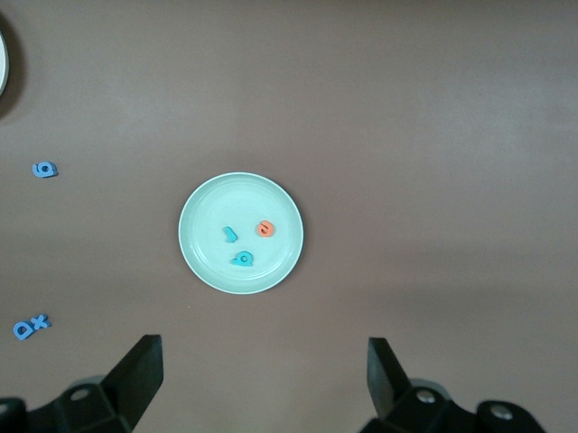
The side offset from the fingertips to the green plate seen at 203,212 works out to 0.13 metres left.
In the gripper's forward direction, the gap from the tips to the green plate seen at 203,212 measures 0.41 metres.
Aligning the fingers with the green plate seen at 203,212, as seen in the wrist camera, takes a vertical move of 0.02 metres up.
